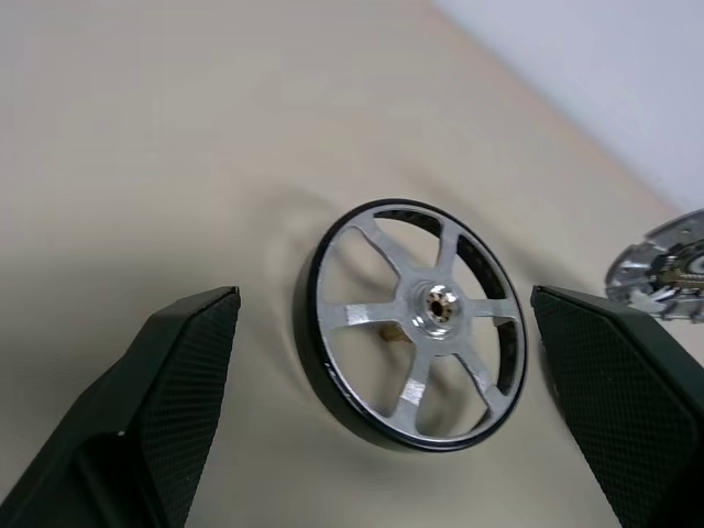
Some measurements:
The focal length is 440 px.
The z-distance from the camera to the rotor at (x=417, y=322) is 13.4cm.
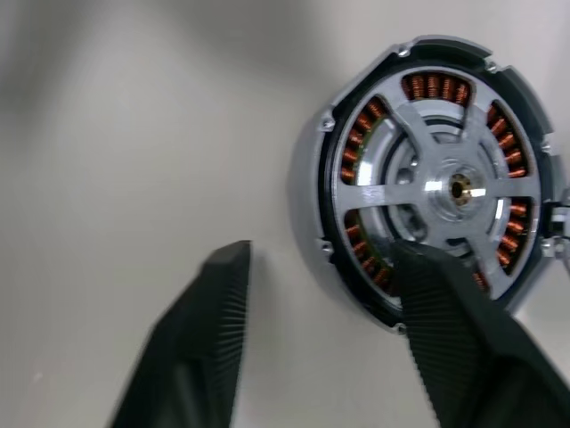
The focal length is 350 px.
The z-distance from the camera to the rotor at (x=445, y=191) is 10.5cm.
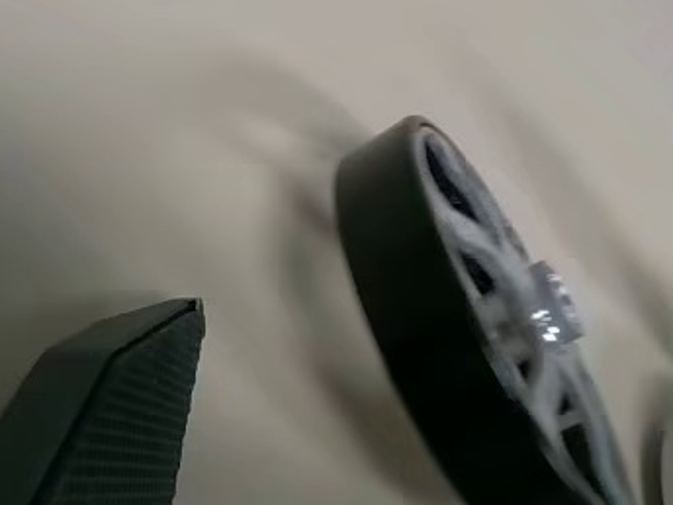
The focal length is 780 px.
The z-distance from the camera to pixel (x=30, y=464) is 6.4cm.
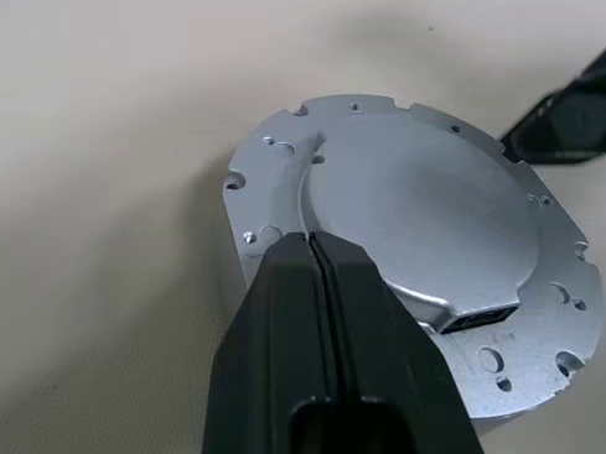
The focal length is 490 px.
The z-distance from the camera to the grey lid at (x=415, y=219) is 11.5cm.
